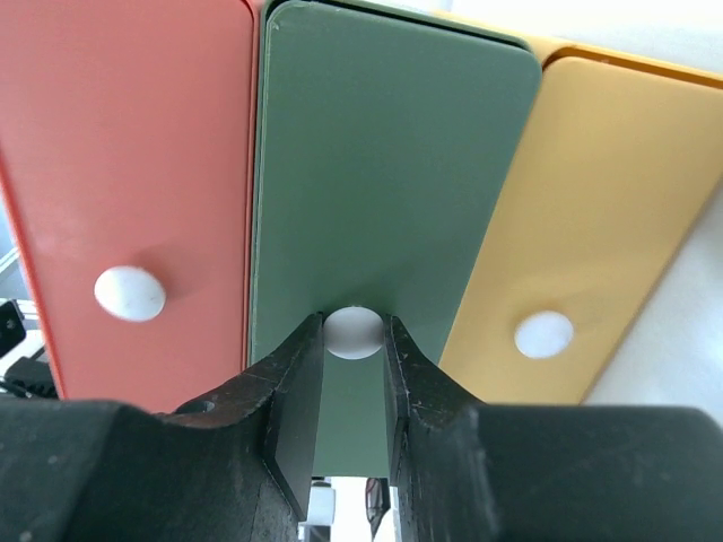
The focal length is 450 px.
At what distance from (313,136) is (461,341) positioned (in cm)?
10.1

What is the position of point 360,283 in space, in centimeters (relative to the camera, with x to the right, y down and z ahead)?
(-0.3, 0.5, 14.1)

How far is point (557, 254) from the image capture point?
0.153 meters

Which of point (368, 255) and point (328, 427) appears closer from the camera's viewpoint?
point (368, 255)

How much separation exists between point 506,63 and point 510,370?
4.87 inches

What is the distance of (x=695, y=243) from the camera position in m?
0.148

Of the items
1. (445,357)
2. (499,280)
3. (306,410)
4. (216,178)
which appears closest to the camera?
(306,410)

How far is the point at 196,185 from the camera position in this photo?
0.129m

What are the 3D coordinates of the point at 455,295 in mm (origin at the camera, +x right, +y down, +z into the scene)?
(27, 9, 144)

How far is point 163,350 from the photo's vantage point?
0.166m

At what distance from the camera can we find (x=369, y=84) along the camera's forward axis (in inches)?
4.27

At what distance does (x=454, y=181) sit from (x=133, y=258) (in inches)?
4.09

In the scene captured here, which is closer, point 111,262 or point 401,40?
point 401,40

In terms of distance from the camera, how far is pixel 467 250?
0.135 metres

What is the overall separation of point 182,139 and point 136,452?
0.105 m

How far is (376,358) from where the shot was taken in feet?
0.529

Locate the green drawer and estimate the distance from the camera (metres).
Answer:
[385, 169], 0.121 metres

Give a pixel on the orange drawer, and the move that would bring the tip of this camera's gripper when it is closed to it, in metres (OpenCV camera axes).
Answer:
[124,147], offset (-0.063, -0.053, -0.026)

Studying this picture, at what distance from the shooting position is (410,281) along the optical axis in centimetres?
14.1
